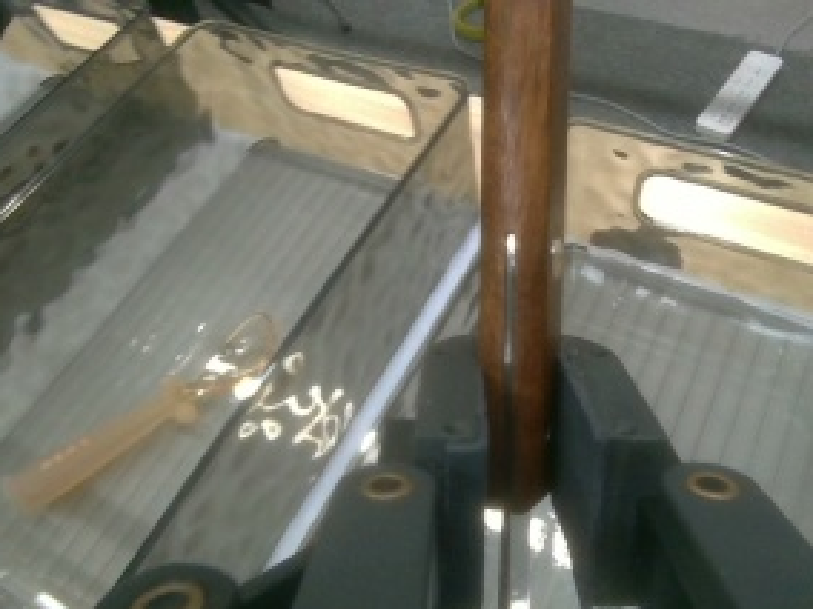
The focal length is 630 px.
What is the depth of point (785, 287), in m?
0.26
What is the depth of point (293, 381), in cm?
21.6
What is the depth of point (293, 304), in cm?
30.6
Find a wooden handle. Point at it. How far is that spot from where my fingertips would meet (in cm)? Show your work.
Where the fingertips would meet: pixel (509, 379), depth ≈ 11.2 cm
Wooden handle: pixel (525, 78), depth ≈ 8.1 cm
Ahead = object depth - fingertip depth = 8.1 - 11.2 = -3.1 cm
Right of the fingertips ≈ 0.0 cm
Down from the fingertips ≈ -4.1 cm
Straight-line distance = √(ahead² + right² + down²) = √((-3.1)² + 0.0² + (-4.1)²) = 5.1 cm
